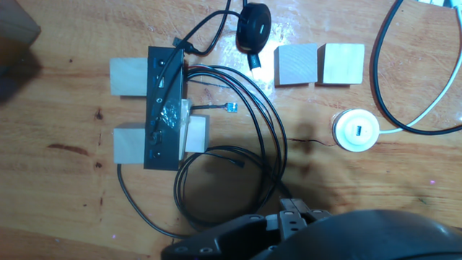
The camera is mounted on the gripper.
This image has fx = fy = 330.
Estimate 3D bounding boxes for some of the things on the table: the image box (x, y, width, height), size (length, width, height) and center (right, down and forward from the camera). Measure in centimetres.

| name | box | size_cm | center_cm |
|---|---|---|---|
| wooden block | [186, 115, 23, 37] | [4.6, 2.6, 5.1] | [-4.4, 0.2, 45.2] |

